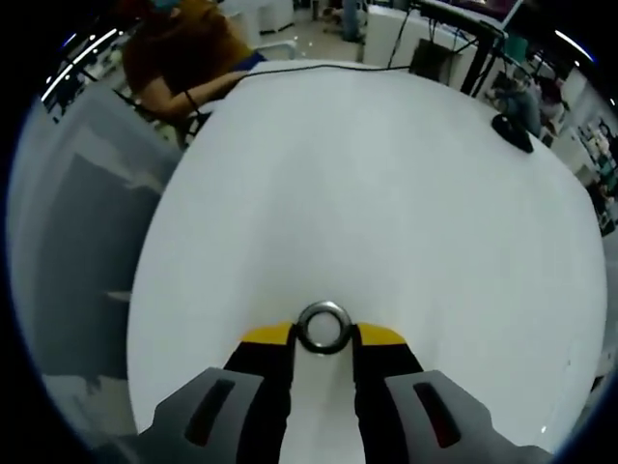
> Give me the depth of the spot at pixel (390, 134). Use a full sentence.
In camera coordinates, the spot at pixel (390, 134) has a depth of 18.3cm.
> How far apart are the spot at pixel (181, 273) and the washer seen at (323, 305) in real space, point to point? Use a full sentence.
Measured in 3D, the distance from the spot at pixel (181, 273) to the washer seen at (323, 305) is 11.4cm.
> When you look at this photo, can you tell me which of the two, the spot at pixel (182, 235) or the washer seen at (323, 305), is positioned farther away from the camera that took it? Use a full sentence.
Between the spot at pixel (182, 235) and the washer seen at (323, 305), the object deeper in the scene is the spot at pixel (182, 235).
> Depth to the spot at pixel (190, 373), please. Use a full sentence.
The range from the camera to the spot at pixel (190, 373) is 10.7cm.
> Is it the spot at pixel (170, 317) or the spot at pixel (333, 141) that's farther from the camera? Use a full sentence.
Of the spot at pixel (170, 317) and the spot at pixel (333, 141), the more distant from the viewpoint is the spot at pixel (333, 141).
